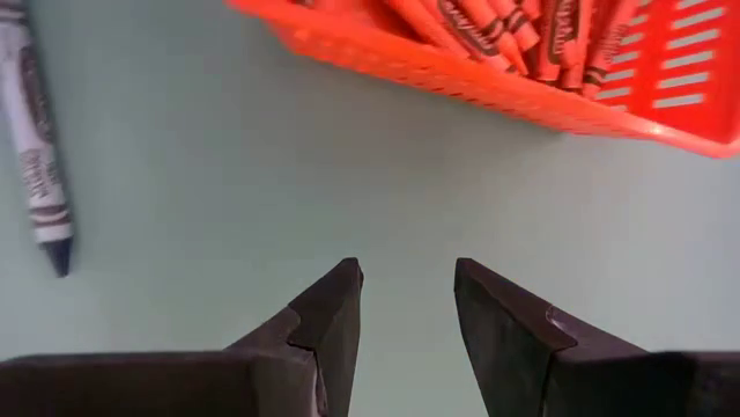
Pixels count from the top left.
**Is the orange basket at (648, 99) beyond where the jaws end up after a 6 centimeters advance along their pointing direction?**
no

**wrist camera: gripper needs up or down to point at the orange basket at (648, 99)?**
up

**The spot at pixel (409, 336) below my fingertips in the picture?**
yes

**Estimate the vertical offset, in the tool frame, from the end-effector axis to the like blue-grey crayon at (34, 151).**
up: 3.4 centimeters

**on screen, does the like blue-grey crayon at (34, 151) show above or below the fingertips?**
above

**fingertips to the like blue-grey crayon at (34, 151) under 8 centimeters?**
no

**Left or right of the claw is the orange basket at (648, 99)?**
right

